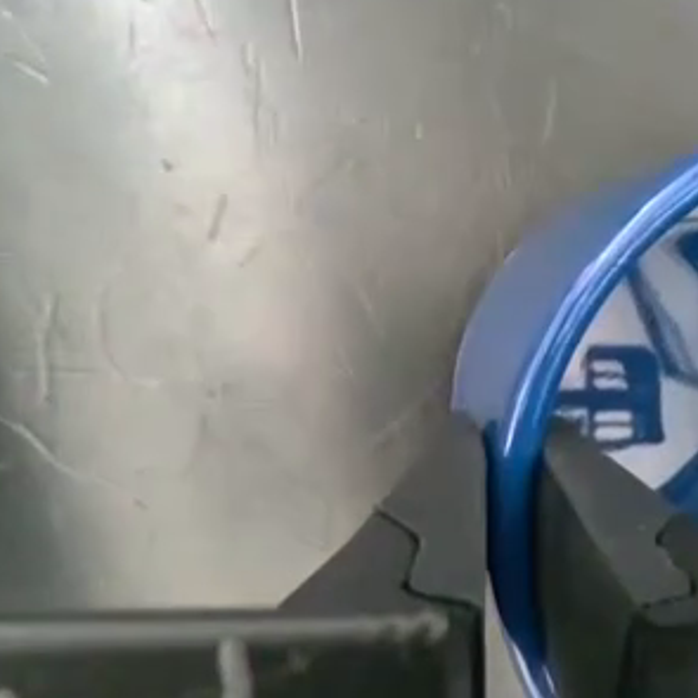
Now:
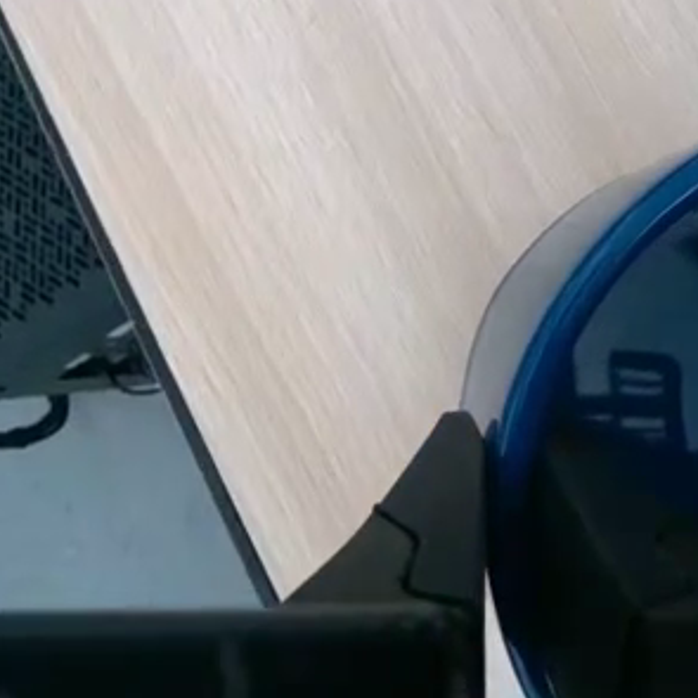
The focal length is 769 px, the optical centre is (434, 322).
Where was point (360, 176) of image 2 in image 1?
out of view
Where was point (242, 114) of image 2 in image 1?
out of view
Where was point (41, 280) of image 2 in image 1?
out of view
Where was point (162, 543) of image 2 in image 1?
out of view
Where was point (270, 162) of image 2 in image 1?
out of view
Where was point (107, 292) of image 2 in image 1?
out of view
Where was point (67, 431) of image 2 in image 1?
out of view
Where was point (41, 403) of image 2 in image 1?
out of view
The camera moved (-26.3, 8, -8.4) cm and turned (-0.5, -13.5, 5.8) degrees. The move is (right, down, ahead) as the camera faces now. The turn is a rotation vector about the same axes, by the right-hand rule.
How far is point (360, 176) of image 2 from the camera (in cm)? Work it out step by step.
Match in image 1: out of view, so can't triangulate
Estimated depth ~ 20.8 cm
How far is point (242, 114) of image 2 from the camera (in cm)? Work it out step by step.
Match in image 1: out of view, so can't triangulate
Estimated depth ~ 21.5 cm
